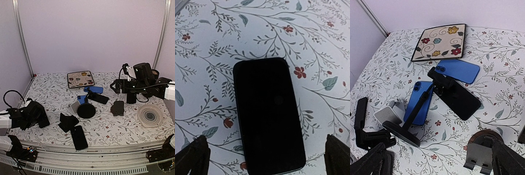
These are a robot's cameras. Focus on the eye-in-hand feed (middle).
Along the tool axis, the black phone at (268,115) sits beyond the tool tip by 2.4 in.
